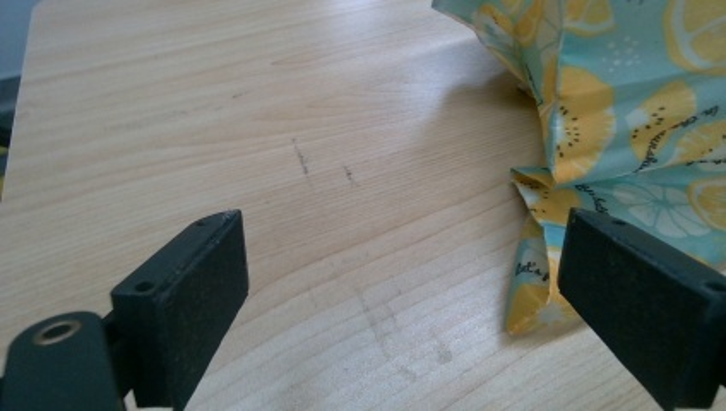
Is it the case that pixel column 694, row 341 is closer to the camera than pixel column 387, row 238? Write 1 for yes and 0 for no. 1
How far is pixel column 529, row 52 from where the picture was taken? 17.8 cm
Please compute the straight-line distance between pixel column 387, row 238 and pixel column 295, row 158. 7.2 cm
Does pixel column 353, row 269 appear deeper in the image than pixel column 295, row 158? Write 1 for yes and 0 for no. 0
